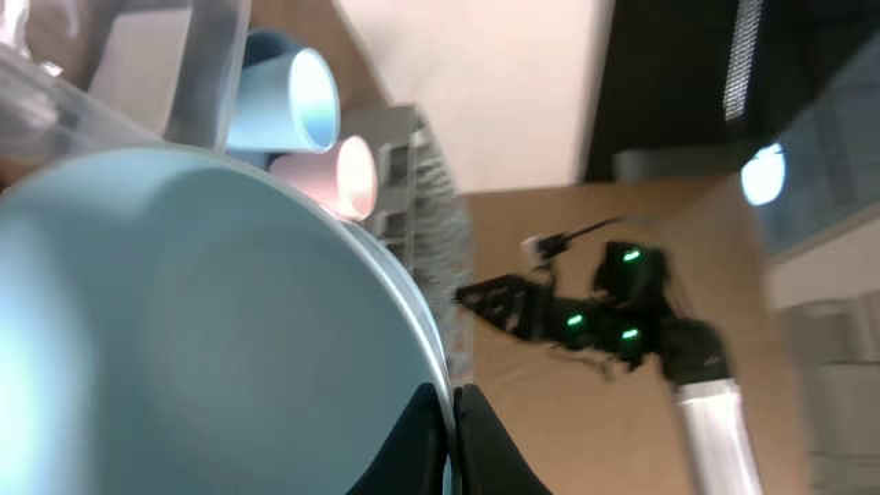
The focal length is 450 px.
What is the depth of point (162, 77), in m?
0.24
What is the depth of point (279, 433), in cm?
12.9
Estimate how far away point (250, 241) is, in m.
0.12
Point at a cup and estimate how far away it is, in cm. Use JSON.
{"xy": [285, 114], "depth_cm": 32.6}
